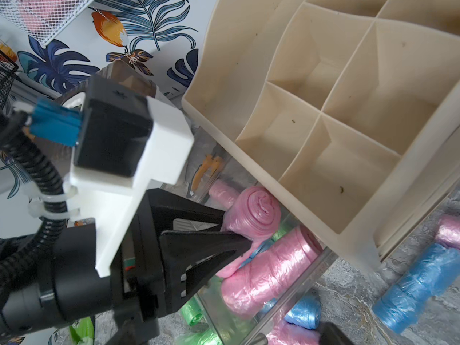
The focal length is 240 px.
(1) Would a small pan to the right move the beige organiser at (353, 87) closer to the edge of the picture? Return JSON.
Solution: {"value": "no"}
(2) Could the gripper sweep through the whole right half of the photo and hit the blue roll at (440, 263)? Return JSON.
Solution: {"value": "yes"}
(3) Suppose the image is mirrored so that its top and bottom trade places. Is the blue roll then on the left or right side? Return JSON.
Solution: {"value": "right"}
